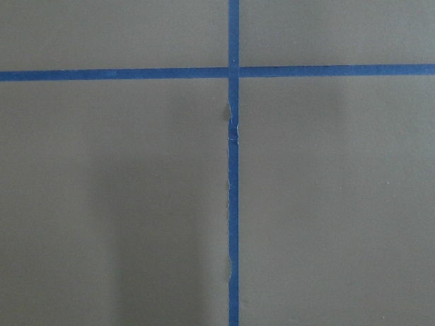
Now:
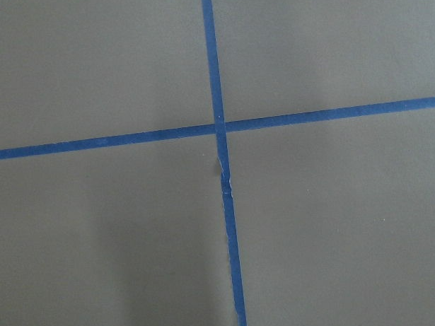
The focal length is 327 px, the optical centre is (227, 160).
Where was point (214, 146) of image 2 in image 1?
[225, 91]
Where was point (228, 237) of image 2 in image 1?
[229, 183]
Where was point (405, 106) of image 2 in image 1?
[425, 70]
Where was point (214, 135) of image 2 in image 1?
[227, 79]
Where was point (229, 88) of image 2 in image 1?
[247, 31]
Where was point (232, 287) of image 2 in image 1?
[228, 233]
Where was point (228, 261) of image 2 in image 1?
[227, 207]
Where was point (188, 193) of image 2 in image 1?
[194, 135]
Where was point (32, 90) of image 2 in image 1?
[43, 12]
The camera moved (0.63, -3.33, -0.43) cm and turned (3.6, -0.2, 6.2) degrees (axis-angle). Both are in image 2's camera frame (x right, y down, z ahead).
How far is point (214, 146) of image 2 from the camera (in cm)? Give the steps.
Same point in image 1: (225, 91)
Lens distortion: small
Without the rotation = (225, 91) rotated by (-3.6, 0.2, -6.2) degrees = (220, 113)
Shift in y = 113 − 146 = -33 px
Pixels from centre = 113 − 160 = -47 px
Depth = (focal length × move down − pixels from centre × move ahead) / shift = (327 × (-3.33) − (-47) × (-0.43)) / (-33) = (-1088.91 − 20.21) / (-33) = -1109.12 / (-33) = 33.6 cm
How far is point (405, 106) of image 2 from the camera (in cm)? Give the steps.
Same point in image 1: (425, 70)
Lens distortion: small
Without the rotation = (425, 70) rotated by (-3.6, 0.2, -6.2) degrees = (414, 71)
Shift in y = 71 − 106 = -35 px
Pixels from centre = 71 − 160 = -89 px
Depth = (focal length × move down − pixels from centre × move ahead) / shift = (327 × (-3.33) − (-89) × (-0.43)) / (-35) = (-1088.91 − 38.27) / (-35) = -1127.18 / (-35) = 32.2 cm
